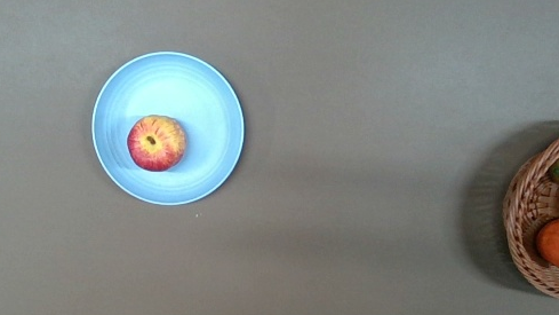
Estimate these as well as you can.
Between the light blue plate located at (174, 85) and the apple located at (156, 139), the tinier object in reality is the apple.
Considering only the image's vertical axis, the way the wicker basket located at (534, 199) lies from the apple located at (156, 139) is down.
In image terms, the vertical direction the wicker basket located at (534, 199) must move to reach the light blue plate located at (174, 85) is up.
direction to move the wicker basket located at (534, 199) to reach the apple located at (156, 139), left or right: left
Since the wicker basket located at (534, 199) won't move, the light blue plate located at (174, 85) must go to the right in the image to meet it.
